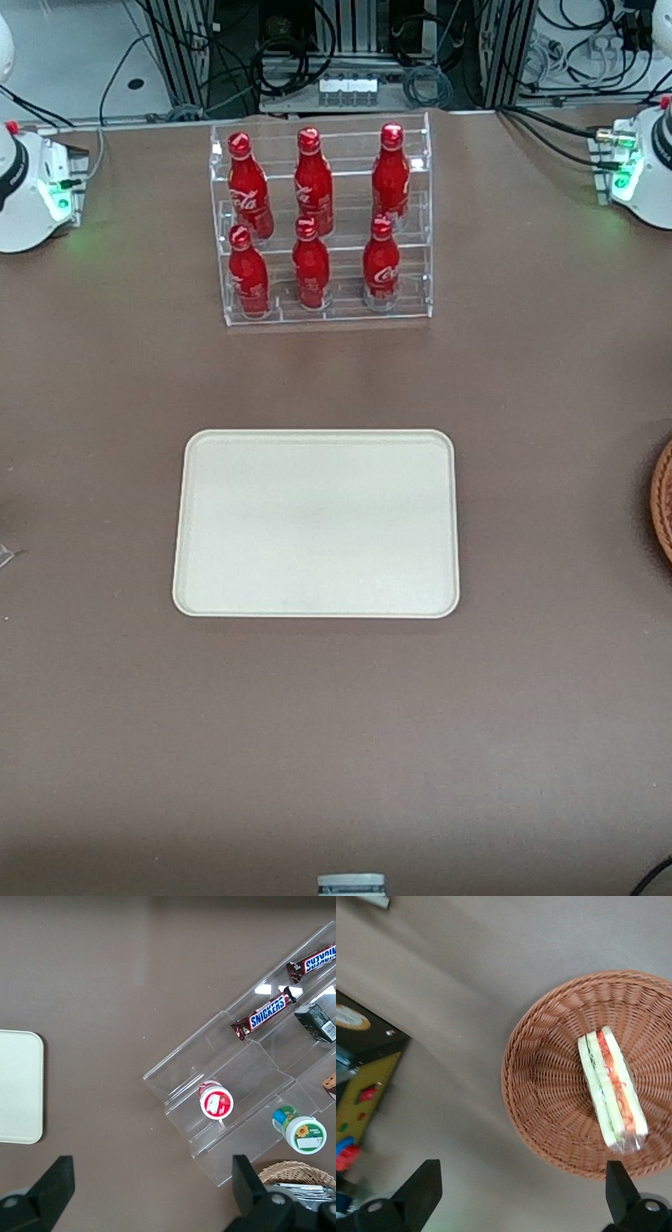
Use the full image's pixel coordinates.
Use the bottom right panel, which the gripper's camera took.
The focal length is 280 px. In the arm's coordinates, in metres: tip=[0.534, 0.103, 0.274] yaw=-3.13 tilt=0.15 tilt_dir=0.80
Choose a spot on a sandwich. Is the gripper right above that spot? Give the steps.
Sandwich: at (612, 1090)
Spot straight below the gripper: (556, 1062)
Gap right in the image ≈ 0.071 m
Gap up in the image ≈ -0.016 m
Image right, in the arm's axes = (cos(yaw), sin(yaw)) = (cos(-3.13), sin(-3.13)) = (-1.000, -0.012)
Image up, in the arm's axes = (-sin(yaw), cos(yaw)) = (0.012, -1.000)
Move = gap right × image right + gap up × image up = 0.071 × (-1.000, -0.012) + (-0.016) × (0.012, -1.000) = (-0.071, 0.015) m
Goal = tip + move = (0.534, 0.103) + (-0.071, 0.015) = (0.463, 0.118) m
Distance to move = √((-0.071)² + 0.015²) = 0.073 m
Lined up (within 0.02 m)? 0.073 ≥ 0.02, so no
